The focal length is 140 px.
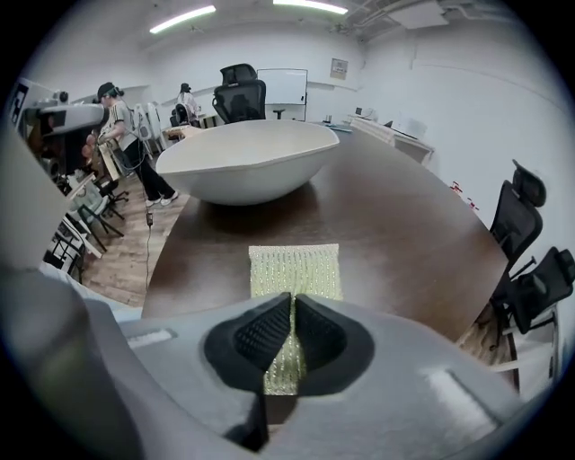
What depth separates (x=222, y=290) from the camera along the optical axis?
0.417ft

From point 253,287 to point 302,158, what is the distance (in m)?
0.14

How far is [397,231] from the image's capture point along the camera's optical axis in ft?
0.60

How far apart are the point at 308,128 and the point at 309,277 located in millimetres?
303

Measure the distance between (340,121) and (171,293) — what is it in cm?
564.7

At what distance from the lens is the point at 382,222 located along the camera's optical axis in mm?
195

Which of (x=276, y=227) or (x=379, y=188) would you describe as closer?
(x=276, y=227)

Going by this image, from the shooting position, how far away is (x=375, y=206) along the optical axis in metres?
0.22

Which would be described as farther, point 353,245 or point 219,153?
point 219,153

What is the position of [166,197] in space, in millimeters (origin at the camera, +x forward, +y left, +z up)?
(1501, 1700, 411)

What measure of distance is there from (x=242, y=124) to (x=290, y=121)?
0.407 ft

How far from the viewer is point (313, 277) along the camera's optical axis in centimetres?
12.5

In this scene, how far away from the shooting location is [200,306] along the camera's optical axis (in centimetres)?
11.4

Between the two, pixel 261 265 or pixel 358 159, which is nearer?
pixel 261 265

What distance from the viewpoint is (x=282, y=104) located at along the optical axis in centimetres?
306.8

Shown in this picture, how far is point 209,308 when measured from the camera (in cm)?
11.4

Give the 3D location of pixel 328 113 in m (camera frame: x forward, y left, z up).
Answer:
(3.584, -1.271, 3.663)
